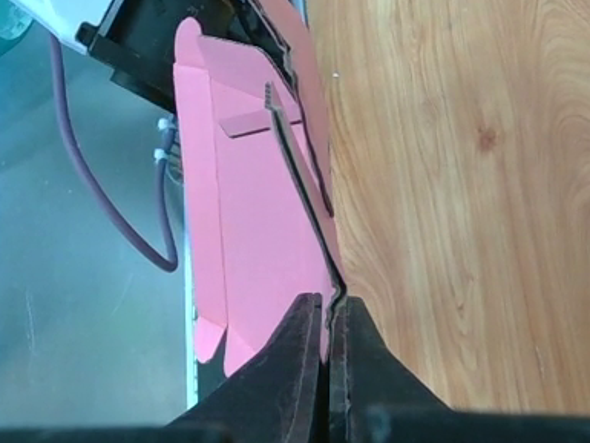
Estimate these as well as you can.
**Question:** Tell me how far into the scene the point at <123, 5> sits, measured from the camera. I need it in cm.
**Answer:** 37.3

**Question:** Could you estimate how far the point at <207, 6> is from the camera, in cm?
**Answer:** 38.7

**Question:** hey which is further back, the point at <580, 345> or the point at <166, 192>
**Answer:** point at <166, 192>

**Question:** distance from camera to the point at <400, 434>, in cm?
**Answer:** 3.4

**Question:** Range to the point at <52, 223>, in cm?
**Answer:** 64.0

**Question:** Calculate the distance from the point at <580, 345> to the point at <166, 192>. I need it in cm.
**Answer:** 34.3

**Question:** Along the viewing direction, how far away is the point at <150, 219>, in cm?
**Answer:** 54.9

